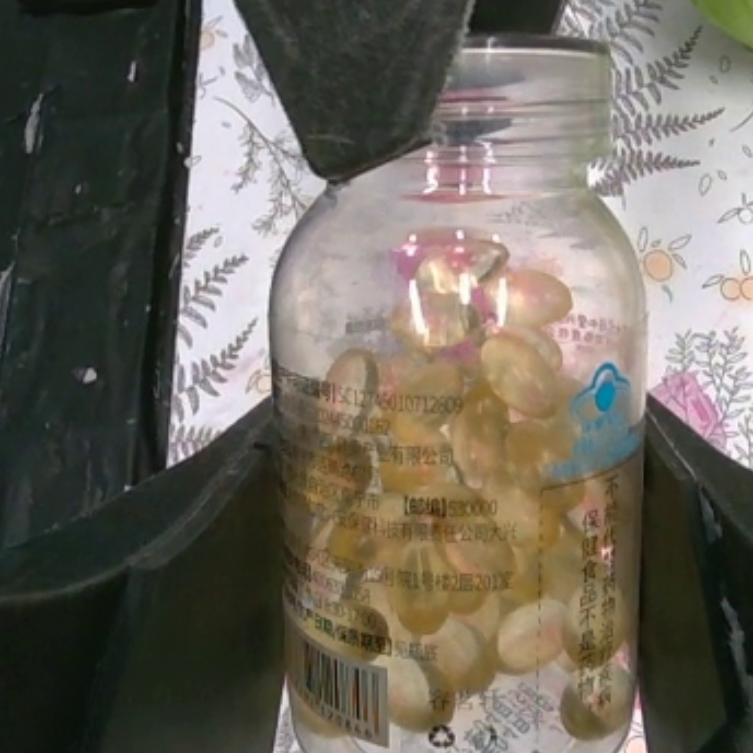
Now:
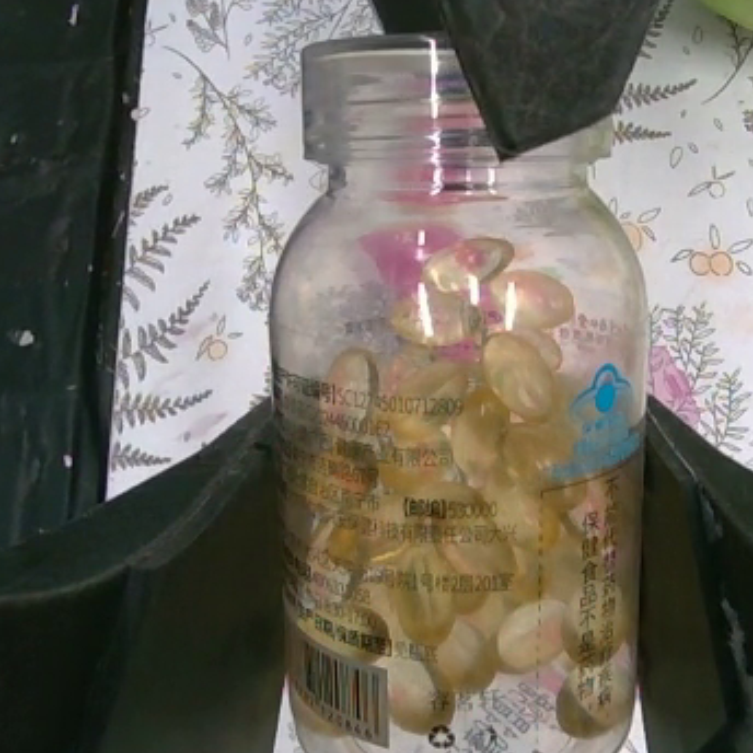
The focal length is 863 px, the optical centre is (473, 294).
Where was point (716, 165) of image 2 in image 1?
[746, 191]
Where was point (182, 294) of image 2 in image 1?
[232, 331]
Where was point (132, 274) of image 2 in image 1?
[186, 313]
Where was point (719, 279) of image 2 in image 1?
[750, 303]
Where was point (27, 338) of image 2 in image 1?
[90, 375]
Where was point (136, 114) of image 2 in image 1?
[189, 162]
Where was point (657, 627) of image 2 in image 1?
on the gripper
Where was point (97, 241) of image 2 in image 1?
[154, 283]
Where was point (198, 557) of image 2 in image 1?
on the gripper
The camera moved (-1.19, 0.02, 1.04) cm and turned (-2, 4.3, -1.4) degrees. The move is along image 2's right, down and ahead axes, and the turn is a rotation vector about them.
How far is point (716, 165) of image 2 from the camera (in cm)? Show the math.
Match in image 1: (746, 191)
Lens distortion: small
Without the rotation = (746, 191) rotated by (2, -4.3, 1.4) degrees = (680, 169)
Disparity in x = 680 - 716 = -36 px
Pixels from centre = 680 - 473 = 207 px
Depth = (focal length * move right - pixels from centre * move ahead) / disparity = (863 * (-1.19) - 207 * 1.04) / (-36) = (-1026.97 - 215.28) / (-36) = -1242.25 / (-36) = 34.5 cm
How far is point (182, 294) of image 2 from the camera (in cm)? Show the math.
Match in image 1: (232, 331)
Lens distortion: small
Without the rotation = (232, 331) rotated by (2, -4.3, 1.4) degrees = (160, 295)
Disparity in x = 160 - 182 = -22 px
Pixels from centre = 160 - 473 = -313 px
Depth = (focal length * move right - pixels from centre * move ahead) / disparity = (863 * (-1.19) - (-313) * 1.04) / (-22) = (-1026.97 - (-325.52)) / (-22) = -701.45 / (-22) = 31.9 cm
